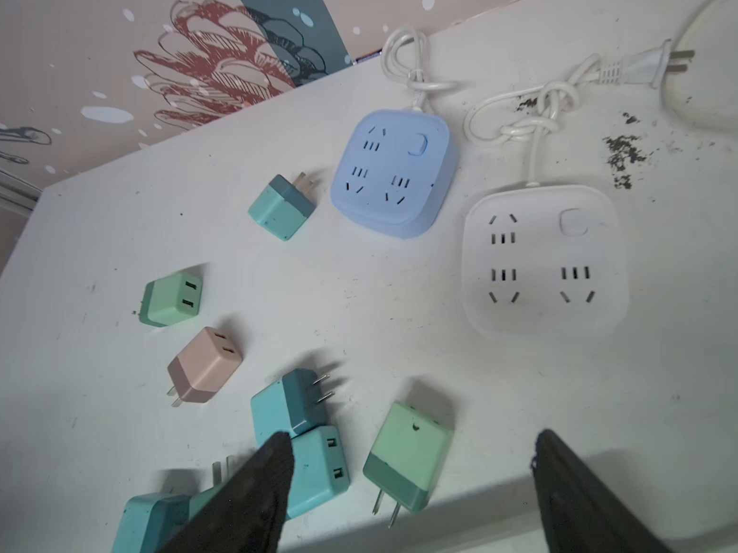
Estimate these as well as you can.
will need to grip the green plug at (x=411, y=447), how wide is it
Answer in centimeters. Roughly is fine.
4 cm
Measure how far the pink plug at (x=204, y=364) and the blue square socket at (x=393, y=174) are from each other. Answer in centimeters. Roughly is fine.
21 cm
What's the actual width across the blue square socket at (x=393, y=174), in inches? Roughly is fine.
4 in
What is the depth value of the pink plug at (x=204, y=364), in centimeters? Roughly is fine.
26 cm
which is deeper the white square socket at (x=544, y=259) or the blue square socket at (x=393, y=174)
The blue square socket
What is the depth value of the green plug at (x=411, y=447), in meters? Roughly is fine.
0.20 m
